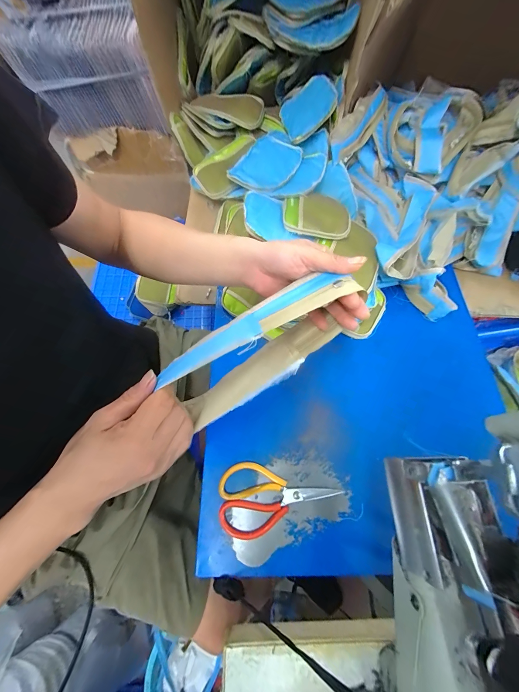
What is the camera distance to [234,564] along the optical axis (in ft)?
1.26

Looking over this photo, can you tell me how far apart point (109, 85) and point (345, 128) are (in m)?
0.68

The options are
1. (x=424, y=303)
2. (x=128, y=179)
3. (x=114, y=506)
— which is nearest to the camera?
(x=114, y=506)

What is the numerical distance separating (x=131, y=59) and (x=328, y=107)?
52.7cm

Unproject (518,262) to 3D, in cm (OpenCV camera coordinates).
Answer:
(64.1, -20.8, 64.2)

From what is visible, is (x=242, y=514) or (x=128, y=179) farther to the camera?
(x=128, y=179)

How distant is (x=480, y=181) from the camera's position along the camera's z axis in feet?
2.01

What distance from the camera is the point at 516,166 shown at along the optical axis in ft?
1.90

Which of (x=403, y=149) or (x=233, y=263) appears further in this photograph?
(x=403, y=149)

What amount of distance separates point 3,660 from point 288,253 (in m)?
1.08

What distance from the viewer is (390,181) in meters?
0.64

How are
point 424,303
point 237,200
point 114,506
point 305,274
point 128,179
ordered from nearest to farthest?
point 305,274, point 114,506, point 424,303, point 237,200, point 128,179

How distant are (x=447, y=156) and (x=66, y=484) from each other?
35.84 inches

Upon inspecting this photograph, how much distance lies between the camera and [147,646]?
0.77 meters

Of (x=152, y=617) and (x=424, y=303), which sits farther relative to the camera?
(x=424, y=303)

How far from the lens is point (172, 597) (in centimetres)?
41.8

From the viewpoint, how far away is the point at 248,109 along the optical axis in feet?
2.29

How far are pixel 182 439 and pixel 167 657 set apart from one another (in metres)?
0.77

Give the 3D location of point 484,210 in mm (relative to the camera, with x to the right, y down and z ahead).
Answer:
(519, -313, 598)

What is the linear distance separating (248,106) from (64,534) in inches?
37.65

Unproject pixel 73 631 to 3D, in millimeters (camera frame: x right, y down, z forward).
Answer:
(-513, 788, 717)

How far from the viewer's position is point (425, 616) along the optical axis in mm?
188

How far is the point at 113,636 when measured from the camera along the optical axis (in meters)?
0.74
